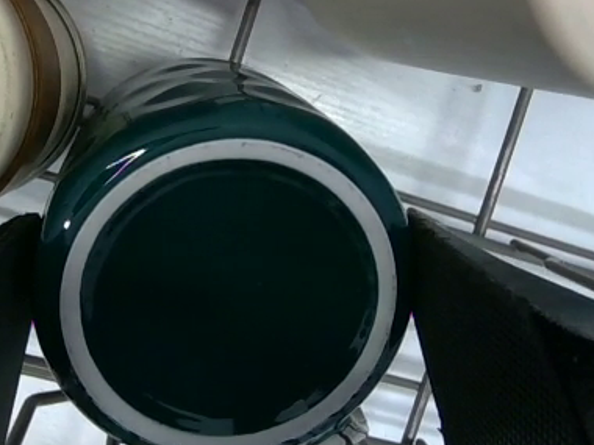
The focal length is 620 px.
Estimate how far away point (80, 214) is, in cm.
12.0
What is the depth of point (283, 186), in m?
0.124
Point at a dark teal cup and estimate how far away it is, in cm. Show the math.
Location: (224, 270)
Endpoints: (55, 189), (391, 357)
Span in pixels = √((391 - 55)² + (357 - 189)²) = 376 px
Actual span ≈ 8.0 cm
Distance from the camera = focal length · actual span / span in pixels = 620 · 8.0 / 376 = 13.2 cm
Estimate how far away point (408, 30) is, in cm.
14.2
